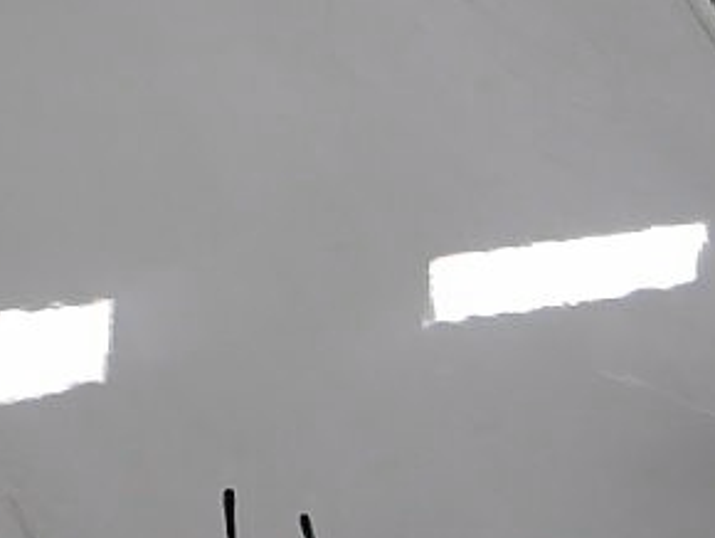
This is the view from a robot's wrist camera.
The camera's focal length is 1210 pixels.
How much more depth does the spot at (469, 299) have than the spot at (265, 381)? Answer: 70 mm.
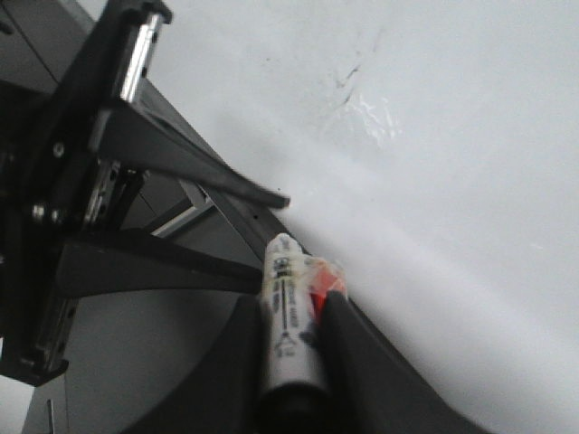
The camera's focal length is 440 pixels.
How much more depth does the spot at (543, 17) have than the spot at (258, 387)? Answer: 109 mm.
